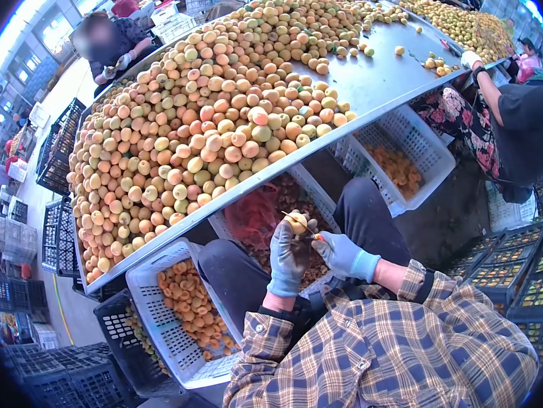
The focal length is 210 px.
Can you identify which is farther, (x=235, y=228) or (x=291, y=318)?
(x=235, y=228)

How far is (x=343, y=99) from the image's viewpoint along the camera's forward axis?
59.2 centimetres

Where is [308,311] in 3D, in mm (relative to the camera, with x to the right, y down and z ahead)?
(77, 226, 394)

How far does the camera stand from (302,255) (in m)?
0.403

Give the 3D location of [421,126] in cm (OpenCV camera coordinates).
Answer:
(62.4, -32.0, 65.7)

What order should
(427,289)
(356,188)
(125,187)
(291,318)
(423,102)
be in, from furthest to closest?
(423,102) > (125,187) > (356,188) > (291,318) > (427,289)

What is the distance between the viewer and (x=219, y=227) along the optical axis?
69.1 cm

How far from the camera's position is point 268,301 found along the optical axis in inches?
14.84

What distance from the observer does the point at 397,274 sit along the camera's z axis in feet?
1.027

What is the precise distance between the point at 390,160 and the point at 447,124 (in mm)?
343

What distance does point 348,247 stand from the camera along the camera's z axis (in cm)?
36.2

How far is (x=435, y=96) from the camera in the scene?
0.544 metres

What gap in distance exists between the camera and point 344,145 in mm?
809

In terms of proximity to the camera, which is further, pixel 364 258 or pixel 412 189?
pixel 412 189

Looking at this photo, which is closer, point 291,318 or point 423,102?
point 291,318

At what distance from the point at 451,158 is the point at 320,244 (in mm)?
716

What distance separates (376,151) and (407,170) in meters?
0.180

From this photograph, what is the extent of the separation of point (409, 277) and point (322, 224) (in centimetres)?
52.9

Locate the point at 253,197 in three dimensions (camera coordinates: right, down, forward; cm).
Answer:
(-6.8, -2.6, 79.7)

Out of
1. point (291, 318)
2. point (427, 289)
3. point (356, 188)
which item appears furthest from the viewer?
point (356, 188)

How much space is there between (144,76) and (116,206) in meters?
0.435

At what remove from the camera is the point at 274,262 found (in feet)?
1.261

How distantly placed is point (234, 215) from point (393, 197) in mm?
578
